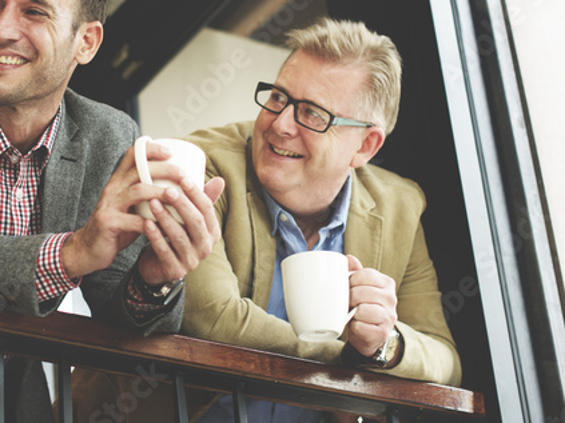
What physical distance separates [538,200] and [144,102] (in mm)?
1634

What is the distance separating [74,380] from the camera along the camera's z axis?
7.34 feet

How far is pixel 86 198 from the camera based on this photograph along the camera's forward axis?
6.27 feet

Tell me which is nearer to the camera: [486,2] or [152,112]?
[486,2]

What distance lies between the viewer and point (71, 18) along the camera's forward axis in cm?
203

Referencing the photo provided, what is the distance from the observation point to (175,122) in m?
3.45

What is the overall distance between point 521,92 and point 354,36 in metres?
0.36

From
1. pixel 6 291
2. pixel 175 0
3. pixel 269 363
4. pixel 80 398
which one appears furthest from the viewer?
pixel 175 0

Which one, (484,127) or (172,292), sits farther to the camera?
(484,127)

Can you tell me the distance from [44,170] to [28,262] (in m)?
0.42

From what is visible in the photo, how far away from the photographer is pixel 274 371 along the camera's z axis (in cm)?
172

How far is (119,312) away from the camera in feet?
5.22

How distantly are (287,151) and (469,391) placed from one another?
0.57 metres

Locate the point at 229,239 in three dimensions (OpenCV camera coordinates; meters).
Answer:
(-0.10, 0.05, 2.08)

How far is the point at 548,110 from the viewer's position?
7.55 feet

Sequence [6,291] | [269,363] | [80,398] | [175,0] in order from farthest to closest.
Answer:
[175,0], [80,398], [269,363], [6,291]

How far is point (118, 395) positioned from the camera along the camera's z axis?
2.04 m

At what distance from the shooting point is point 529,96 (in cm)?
232

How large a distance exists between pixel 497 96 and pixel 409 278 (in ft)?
1.42

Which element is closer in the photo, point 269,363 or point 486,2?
point 269,363

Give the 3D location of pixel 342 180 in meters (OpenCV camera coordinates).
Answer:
(0.12, -0.06, 2.24)

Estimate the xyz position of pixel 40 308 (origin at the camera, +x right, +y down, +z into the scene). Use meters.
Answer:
(-0.33, 0.14, 1.48)

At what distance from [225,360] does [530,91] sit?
3.30 feet
